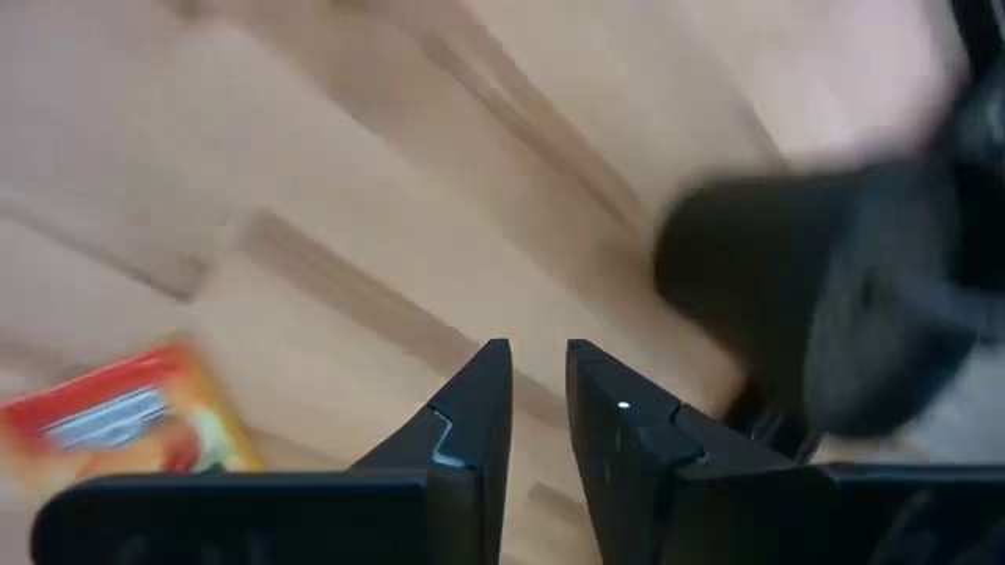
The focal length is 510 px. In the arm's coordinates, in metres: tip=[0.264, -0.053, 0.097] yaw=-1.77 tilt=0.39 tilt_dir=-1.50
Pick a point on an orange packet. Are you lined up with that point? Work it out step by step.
Orange packet: at (126, 421)
Going straight down, the gripper lands at: (426, 260)
Error right in the picture ≈ -0.111 m
Error up in the picture ≈ -0.049 m
Picture right, in the arm's axes = (cos(yaw), sin(yaw)) = (cos(-1.77), sin(-1.77)) = (-0.198, -0.980)
Picture up, in the arm's axes = (-sin(yaw), cos(yaw)) = (0.980, -0.198)
Move = error right × picture right + error up × picture up = -0.111 × (-0.198, -0.980) + (-0.049) × (0.980, -0.198) = (-0.026, 0.118) m
New position = tip + move = (0.264, -0.053) + (-0.026, 0.118) = (0.238, 0.065) m
Length of the move = √((-0.026)² + 0.118²) = 0.121 m
Lined up (within 0.02 m)? 0.121 ≥ 0.02, so no
